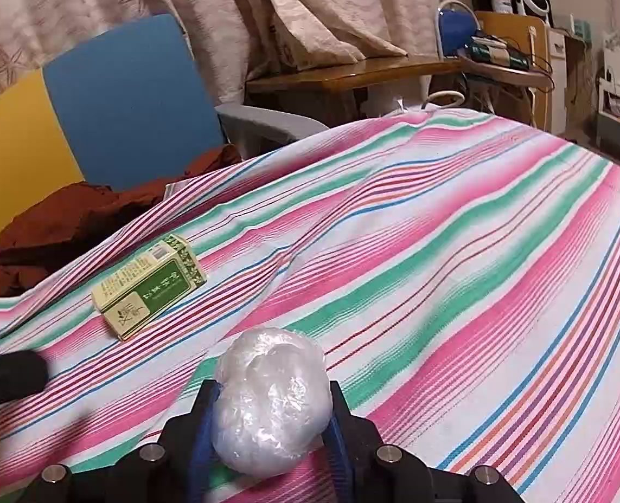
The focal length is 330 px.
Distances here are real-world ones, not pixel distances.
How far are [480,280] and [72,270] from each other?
0.322 metres

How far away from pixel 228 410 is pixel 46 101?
895 mm

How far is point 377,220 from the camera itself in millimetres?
223

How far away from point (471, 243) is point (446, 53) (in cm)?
152.9

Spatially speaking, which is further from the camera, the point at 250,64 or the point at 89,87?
the point at 250,64

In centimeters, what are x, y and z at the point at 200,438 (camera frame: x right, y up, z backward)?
(-2.9, -5.0, -7.6)

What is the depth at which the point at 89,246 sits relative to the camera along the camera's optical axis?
32.6 cm

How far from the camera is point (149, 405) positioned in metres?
0.139

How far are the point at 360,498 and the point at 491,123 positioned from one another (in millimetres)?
452

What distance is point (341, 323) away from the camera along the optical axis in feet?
0.529

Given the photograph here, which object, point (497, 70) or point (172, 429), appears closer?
point (172, 429)

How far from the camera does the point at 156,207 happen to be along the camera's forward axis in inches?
10.92

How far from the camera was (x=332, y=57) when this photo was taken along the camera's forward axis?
2.826ft

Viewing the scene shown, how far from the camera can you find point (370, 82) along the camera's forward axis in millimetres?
708

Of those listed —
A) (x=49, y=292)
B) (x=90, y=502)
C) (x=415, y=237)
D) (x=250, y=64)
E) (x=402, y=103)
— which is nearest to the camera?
(x=90, y=502)

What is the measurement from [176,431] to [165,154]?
2.621ft

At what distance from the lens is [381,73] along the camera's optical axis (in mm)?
717

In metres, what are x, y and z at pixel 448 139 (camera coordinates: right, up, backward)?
(0.152, 0.125, -0.329)

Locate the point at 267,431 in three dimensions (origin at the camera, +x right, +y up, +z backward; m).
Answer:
(-0.011, -0.050, -0.083)

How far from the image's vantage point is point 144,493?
1.95 inches

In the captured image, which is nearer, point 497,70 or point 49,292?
point 49,292

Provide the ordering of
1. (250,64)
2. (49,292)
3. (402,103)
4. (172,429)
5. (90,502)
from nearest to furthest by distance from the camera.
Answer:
(90,502), (172,429), (49,292), (402,103), (250,64)

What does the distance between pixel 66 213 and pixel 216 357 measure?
365mm
